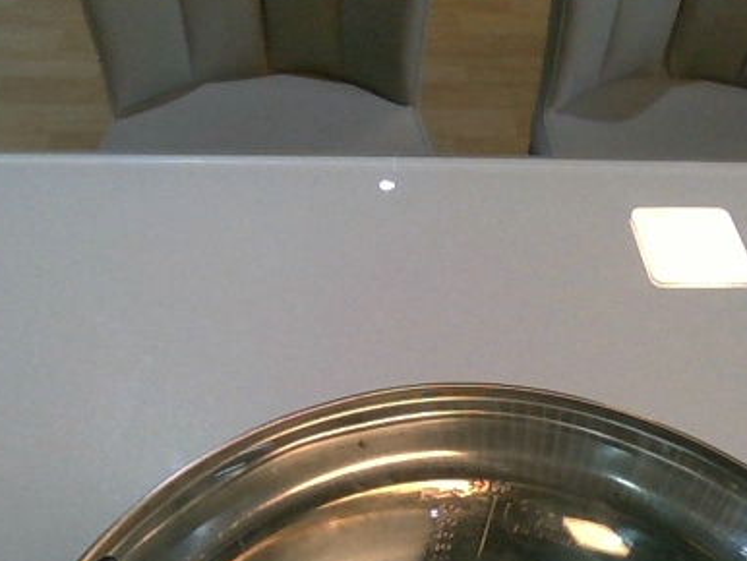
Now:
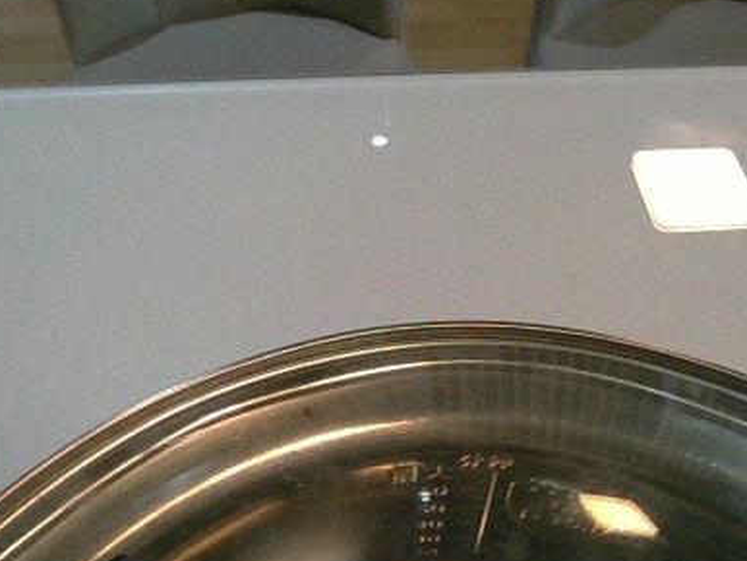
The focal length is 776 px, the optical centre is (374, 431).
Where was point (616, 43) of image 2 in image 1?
[614, 118]
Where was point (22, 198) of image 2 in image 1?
[92, 249]
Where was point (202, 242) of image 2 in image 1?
[248, 295]
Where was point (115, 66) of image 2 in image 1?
[151, 119]
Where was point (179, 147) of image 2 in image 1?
[228, 211]
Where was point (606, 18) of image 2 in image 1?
[606, 95]
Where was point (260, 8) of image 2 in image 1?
[287, 71]
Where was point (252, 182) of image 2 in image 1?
[292, 245]
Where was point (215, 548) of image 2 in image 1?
[293, 538]
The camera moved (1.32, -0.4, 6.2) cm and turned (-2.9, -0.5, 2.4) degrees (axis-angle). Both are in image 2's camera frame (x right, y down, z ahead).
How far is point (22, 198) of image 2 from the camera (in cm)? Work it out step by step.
Match in image 1: (92, 249)
Lens distortion: small
Without the rotation = (92, 249) rotated by (2.9, 0.5, -2.4) degrees = (88, 220)
Parallax in x = 88 - 22 = 66 px
Pixels from centre = 88 - 374 = -286 px
Depth = (focal length * move right - pixels from centre * move ahead) / parallax = (776 * 1.32 - (-286) * 6.2) / 66 = (1024.32 - (-1773.2)) / 66 = 2797.52 / 66 = 42.4 cm
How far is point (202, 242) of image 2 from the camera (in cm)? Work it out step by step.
Match in image 1: (248, 295)
Lens distortion: small
Without the rotation = (248, 295) rotated by (2.9, 0.5, -2.4) degrees = (247, 260)
Parallax in x = 247 - 202 = 45 px
Pixels from centre = 247 - 374 = -127 px
Depth = (focal length * move right - pixels from centre * move ahead) / parallax = (776 * 1.32 - (-127) * 6.2) / 45 = (1024.32 - (-787.4)) / 45 = 1811.72 / 45 = 40.3 cm
